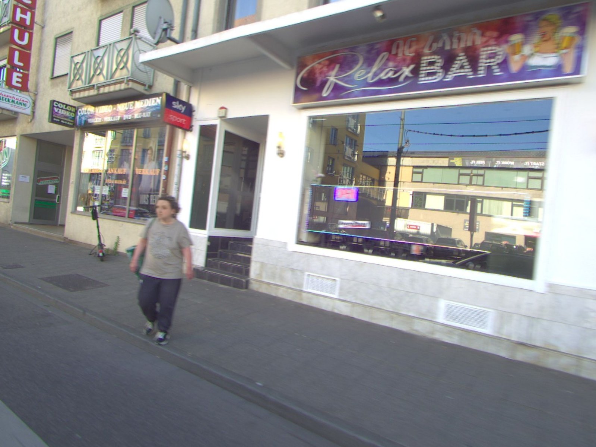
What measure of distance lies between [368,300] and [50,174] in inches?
556

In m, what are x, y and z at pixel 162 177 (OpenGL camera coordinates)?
(-2.96, 0.97, -8.34)

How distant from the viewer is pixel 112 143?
11.9 metres

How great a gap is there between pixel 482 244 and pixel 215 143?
5.22 m

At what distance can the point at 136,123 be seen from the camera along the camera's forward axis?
9.00 metres

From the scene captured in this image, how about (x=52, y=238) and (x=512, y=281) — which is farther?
(x=52, y=238)

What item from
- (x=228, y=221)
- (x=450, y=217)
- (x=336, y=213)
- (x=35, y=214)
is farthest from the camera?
(x=35, y=214)

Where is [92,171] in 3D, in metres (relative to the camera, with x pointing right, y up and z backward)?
(-5.62, 1.37, -10.50)

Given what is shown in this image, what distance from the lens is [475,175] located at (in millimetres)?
11015

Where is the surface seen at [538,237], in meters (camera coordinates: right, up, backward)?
(2.84, -0.16, -4.18)

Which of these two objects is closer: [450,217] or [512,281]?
[512,281]

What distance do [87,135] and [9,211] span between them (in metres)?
5.27

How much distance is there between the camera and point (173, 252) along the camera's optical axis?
4.17 m

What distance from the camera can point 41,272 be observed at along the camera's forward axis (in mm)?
7368

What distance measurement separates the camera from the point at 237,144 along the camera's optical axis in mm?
8051

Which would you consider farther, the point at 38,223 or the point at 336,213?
the point at 38,223

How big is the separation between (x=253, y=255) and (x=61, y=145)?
1192cm

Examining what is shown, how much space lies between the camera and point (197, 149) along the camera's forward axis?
784 cm

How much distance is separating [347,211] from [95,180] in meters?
8.58

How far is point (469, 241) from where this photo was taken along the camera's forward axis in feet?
15.1

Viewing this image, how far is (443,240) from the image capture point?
4.82m

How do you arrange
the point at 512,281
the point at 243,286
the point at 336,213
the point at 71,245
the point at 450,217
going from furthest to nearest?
1. the point at 71,245
2. the point at 243,286
3. the point at 336,213
4. the point at 450,217
5. the point at 512,281

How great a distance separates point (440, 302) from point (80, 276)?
649 cm
